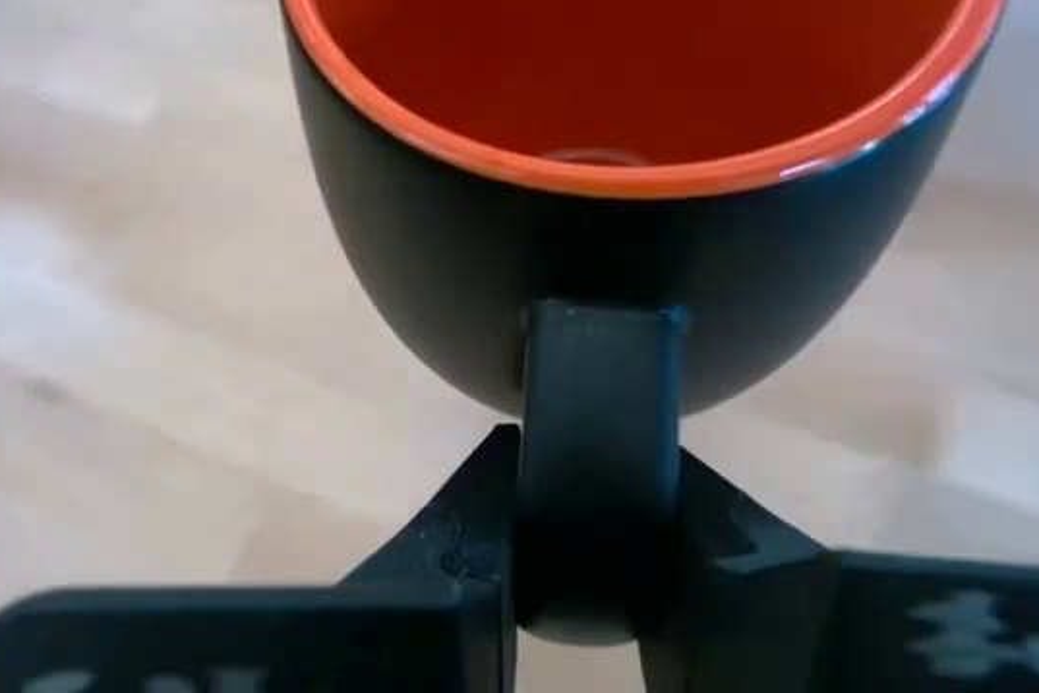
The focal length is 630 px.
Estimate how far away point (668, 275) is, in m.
0.07
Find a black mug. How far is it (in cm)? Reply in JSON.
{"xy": [687, 196], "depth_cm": 6.6}
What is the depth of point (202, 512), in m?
0.26
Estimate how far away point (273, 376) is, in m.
0.28
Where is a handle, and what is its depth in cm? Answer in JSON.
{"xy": [598, 467], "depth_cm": 7.2}
